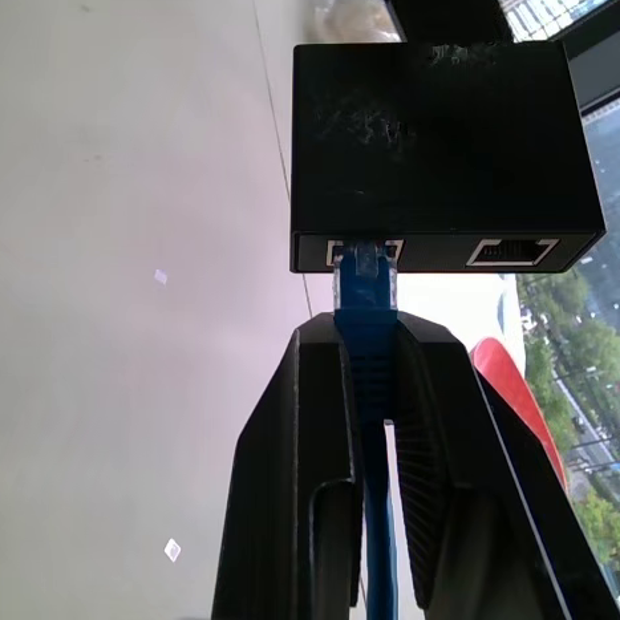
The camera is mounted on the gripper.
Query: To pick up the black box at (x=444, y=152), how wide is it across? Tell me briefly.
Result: In reality, the black box at (x=444, y=152) is 5.6 centimetres wide.
